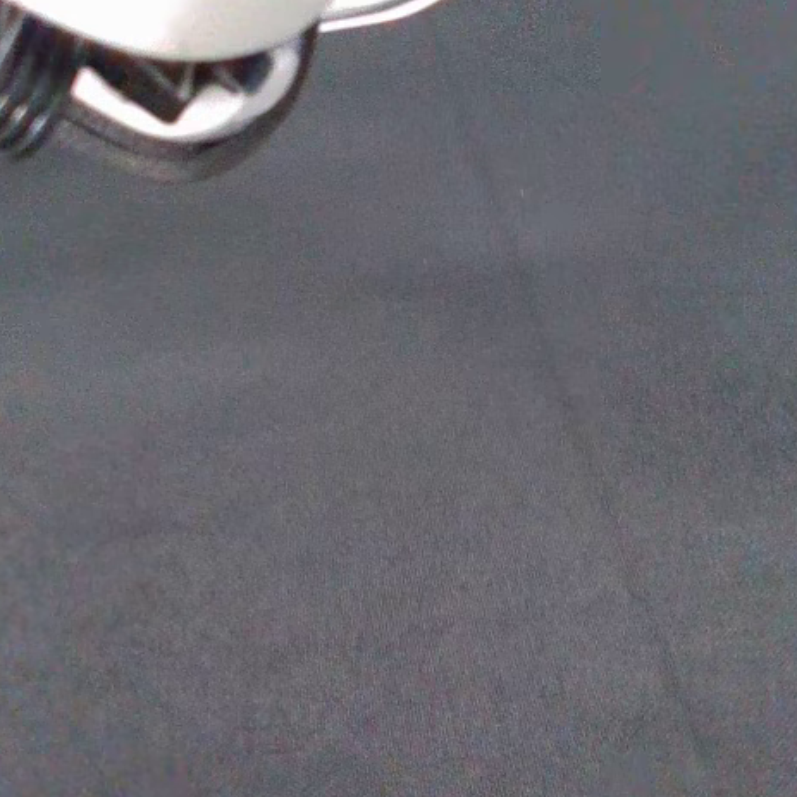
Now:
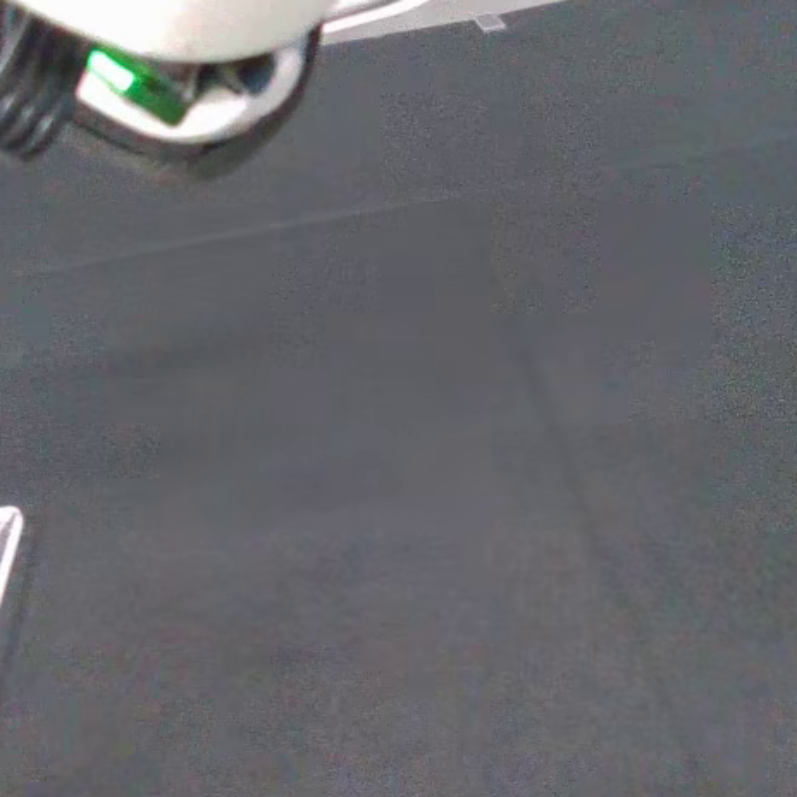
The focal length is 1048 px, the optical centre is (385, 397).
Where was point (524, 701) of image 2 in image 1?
[440, 602]
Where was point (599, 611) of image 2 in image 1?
[547, 487]
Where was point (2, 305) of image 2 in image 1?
out of view
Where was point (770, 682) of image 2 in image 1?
[769, 583]
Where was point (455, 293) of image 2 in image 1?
[394, 97]
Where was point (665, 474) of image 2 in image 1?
[642, 315]
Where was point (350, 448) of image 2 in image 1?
[245, 278]
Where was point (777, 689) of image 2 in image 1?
[778, 592]
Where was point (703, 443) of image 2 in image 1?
[692, 278]
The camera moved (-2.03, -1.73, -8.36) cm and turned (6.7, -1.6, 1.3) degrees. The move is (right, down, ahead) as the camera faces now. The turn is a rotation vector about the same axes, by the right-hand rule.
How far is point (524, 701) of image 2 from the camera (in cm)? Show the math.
In image 1: (440, 602)
Lens distortion: small
Without the rotation = (440, 602) rotated by (-6.7, 1.6, -1.3) degrees = (478, 732)
Parallax in x = 478 - 524 = -46 px
Pixels from centre = 478 - 385 = 93 px
Depth = (focal length × move right - pixels from centre × move ahead) / parallax = (1048 × (-2.03) - 93 × (-8.36)) / (-46) = (-2127.44 - (-777.48)) / (-46) = -1349.96 / (-46) = 29.3 cm
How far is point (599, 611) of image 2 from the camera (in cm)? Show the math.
In image 1: (547, 487)
Lens distortion: small
Without the rotation = (547, 487) rotated by (-6.7, 1.6, -1.3) degrees = (584, 609)
Parallax in x = 584 - 599 = -15 px
Pixels from centre = 584 - 385 = 199 px
Depth = (focal length × move right - pixels from centre × move ahead) / parallax = (1048 × (-2.03) - 199 × (-8.36)) / (-15) = (-2127.44 - (-1663.64)) / (-15) = -463.8 / (-15) = 30.9 cm
